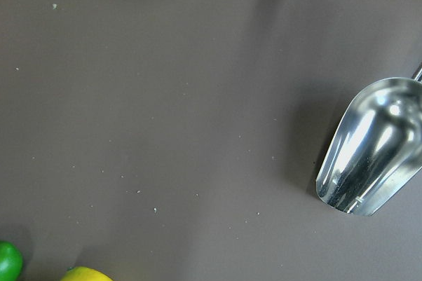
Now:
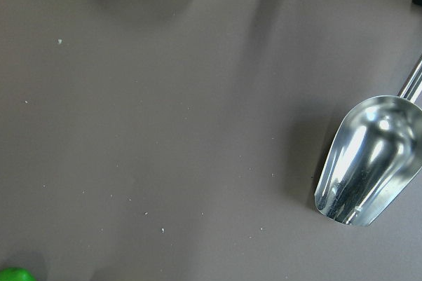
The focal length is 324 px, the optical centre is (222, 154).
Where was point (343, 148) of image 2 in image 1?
[349, 133]
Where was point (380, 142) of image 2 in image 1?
[389, 128]
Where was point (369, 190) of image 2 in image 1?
[374, 179]
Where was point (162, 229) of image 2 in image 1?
[155, 209]
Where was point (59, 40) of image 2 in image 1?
[54, 5]
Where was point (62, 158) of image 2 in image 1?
[52, 130]
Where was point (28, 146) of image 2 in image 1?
[18, 115]
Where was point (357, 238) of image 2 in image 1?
[358, 228]
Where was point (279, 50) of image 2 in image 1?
[287, 26]
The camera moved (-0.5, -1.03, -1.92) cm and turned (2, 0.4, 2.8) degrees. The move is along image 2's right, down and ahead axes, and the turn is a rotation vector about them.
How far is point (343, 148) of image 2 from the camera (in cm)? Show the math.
Match in image 1: (349, 133)
Lens distortion: small
Without the rotation = (349, 133) rotated by (-2, -0.4, -2.8) degrees = (345, 138)
Disparity in y = 138 - 148 = -10 px
Pixels from centre = 138 - 154 = -16 px
Depth = (focal length * move down - pixels from centre * move ahead) / disparity = (324 * (-1.03) - (-16) * (-1.92)) / (-10) = (-333.72 - 30.72) / (-10) = -364.44 / (-10) = 36.4 cm
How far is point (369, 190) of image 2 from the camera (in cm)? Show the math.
Match in image 1: (374, 179)
Lens distortion: small
Without the rotation = (374, 179) rotated by (-2, -0.4, -2.8) degrees = (373, 183)
Disparity in y = 183 - 190 = -7 px, too small to triangulate
Estimated depth: about 35.7 cm
